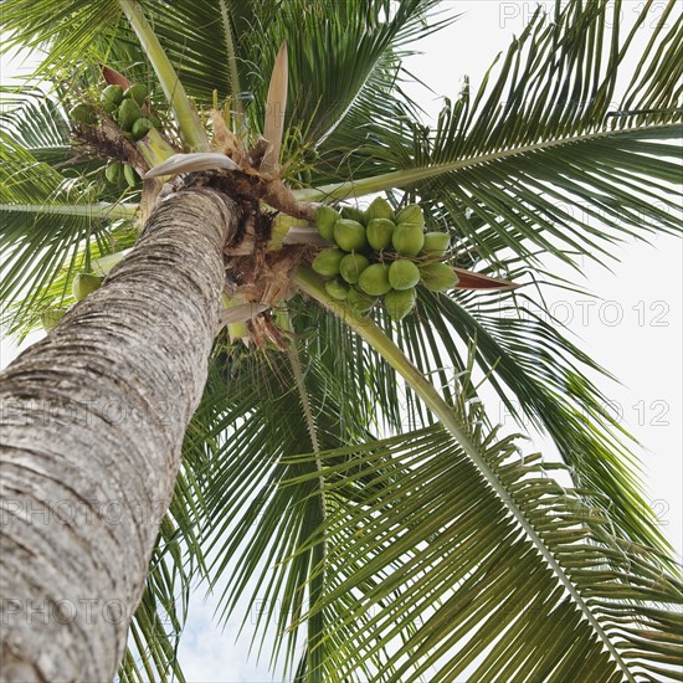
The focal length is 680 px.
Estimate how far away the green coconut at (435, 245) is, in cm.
236.1
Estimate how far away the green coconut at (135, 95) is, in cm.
259.6
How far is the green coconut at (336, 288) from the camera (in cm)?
243.9
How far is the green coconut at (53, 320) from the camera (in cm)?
274.8
